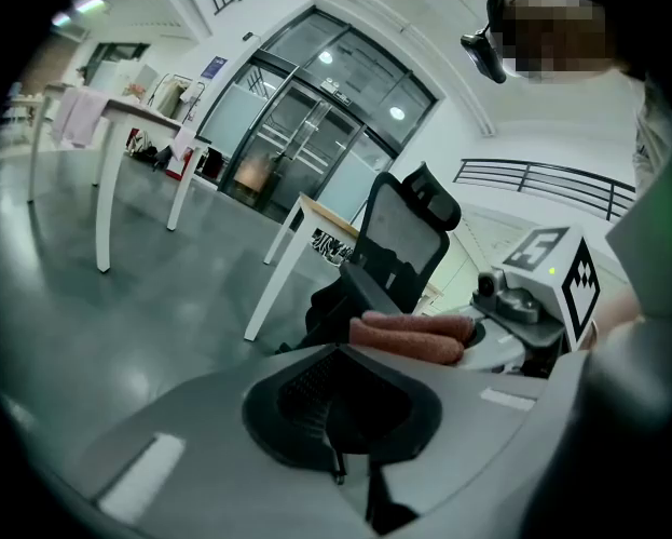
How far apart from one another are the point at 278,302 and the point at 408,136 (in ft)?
12.36

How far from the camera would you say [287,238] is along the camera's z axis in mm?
2424

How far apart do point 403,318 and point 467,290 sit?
6807 millimetres

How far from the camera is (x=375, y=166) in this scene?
2.81 meters

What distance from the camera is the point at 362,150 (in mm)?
2623

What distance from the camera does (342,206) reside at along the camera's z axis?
301.1cm

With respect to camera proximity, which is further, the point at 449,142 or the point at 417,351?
the point at 449,142

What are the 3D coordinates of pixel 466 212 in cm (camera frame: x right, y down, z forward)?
(288.1, -126.6, 294.5)

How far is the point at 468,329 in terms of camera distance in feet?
0.29

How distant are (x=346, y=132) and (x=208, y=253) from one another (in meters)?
2.89

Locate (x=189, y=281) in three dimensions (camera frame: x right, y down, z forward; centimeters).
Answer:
(-84.0, 6.9, 75.8)

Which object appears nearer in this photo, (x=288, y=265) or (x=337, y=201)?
(x=288, y=265)

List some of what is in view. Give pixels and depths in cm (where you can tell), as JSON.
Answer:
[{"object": "cloth", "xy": [415, 336], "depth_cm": 9.1}, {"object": "mesh-back chair", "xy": [401, 242]}]

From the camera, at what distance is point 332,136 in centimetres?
237.8

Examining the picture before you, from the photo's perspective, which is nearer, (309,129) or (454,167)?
(309,129)

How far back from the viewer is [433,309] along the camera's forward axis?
4710 millimetres

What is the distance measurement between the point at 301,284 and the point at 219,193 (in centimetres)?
226.5

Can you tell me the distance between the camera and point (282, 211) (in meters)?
2.77
